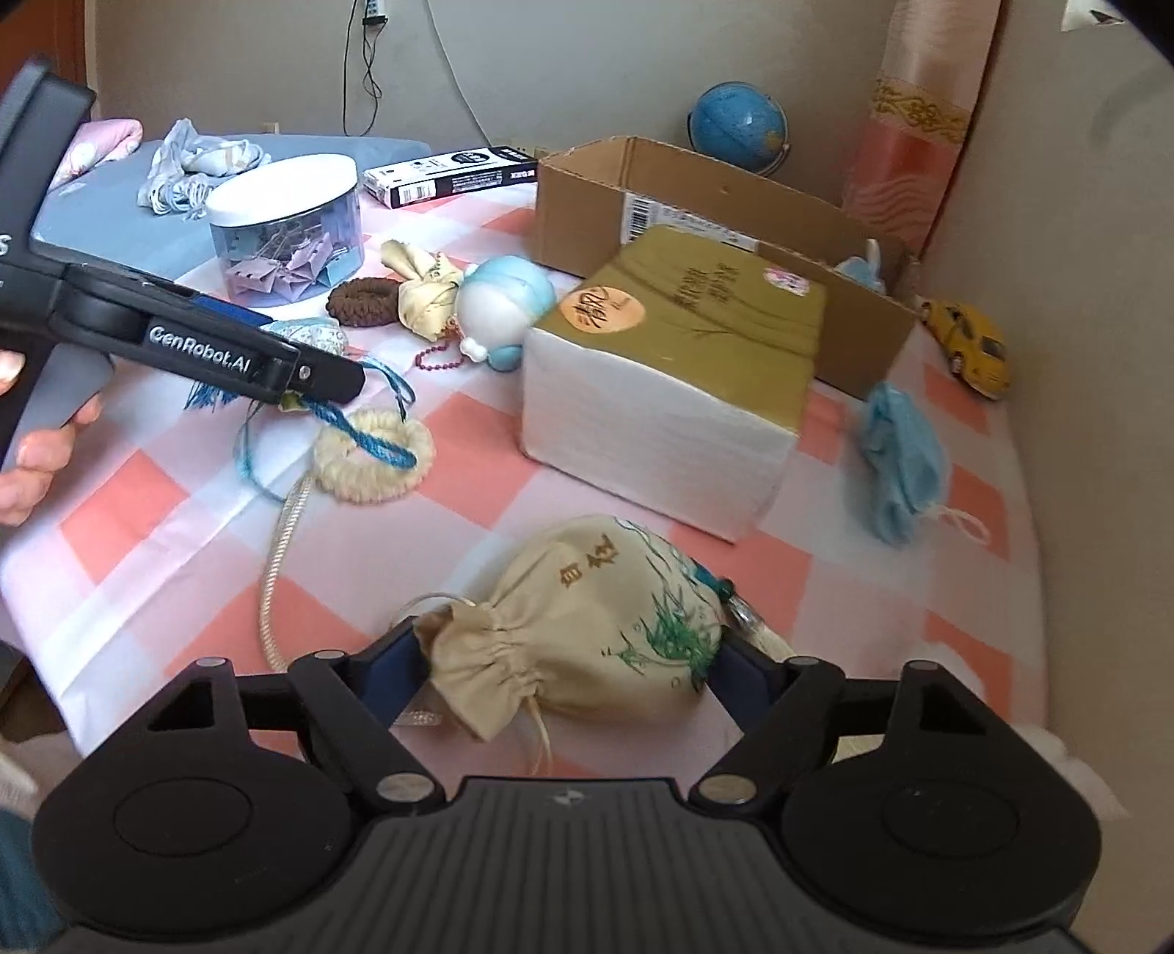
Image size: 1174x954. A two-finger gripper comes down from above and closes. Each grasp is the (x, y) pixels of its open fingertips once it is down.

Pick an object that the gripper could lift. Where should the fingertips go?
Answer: [[842, 411], [953, 549]]

